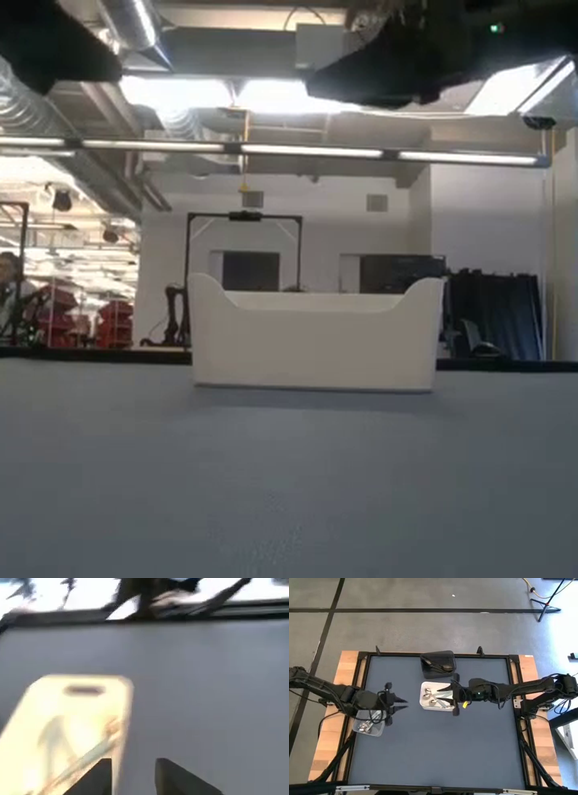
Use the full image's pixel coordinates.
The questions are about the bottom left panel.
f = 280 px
Question: side-to-side offset of the white tray at column 49, row 749 from fingertips
Report lengths in cm. Leave out the unit. Count right as positive.
Answer: -9.3

Question: In gripper-forward terms, how far away is the white tray at column 49, row 749 from the tips (cm)? Leave out the unit.
Answer: 25.4

